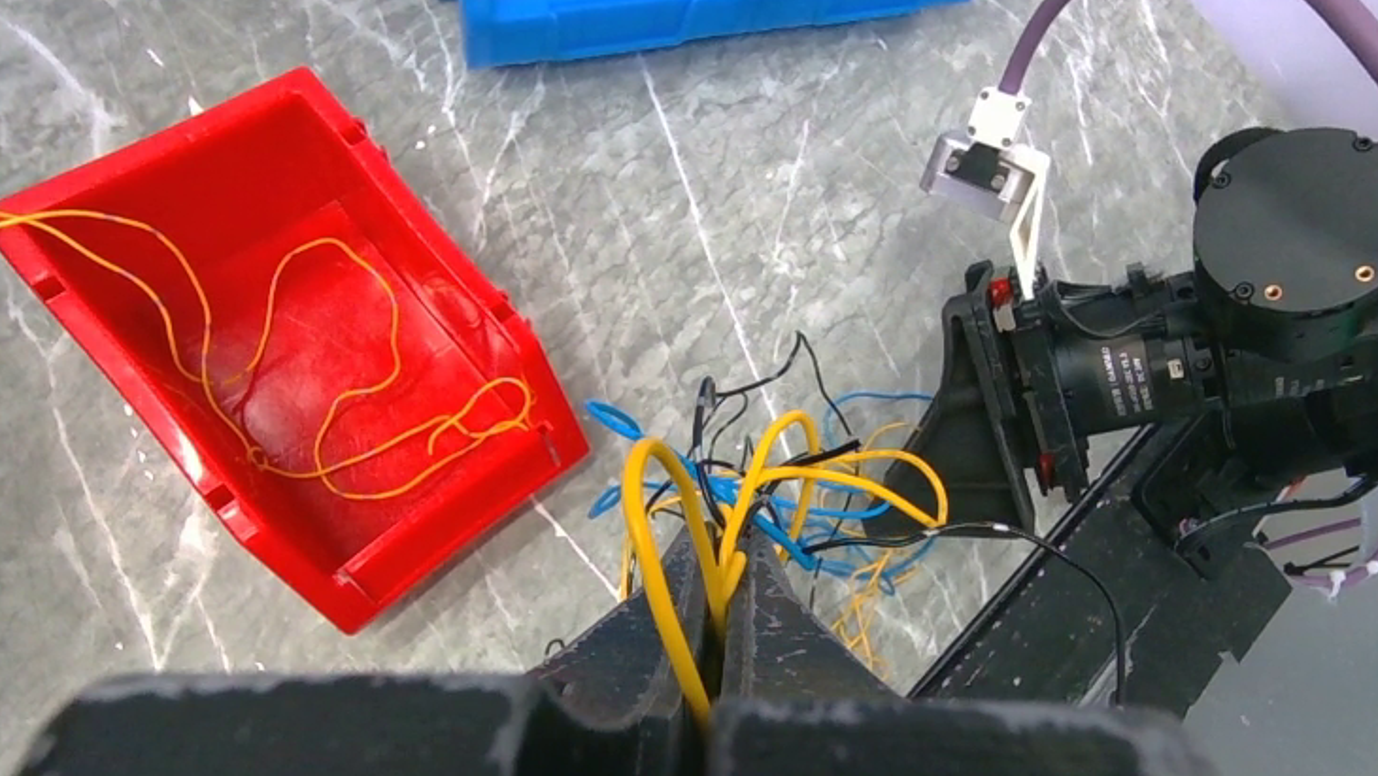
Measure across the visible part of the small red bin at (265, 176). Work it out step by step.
Real size ≈ 11.9 cm
Edge pixels: (158, 439), (430, 216)
Apparent size = √((430 - 158)² + (439 - 216)²) = 352 px
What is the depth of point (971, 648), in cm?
41.7
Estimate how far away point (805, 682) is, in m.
0.079
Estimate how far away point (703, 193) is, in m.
0.436
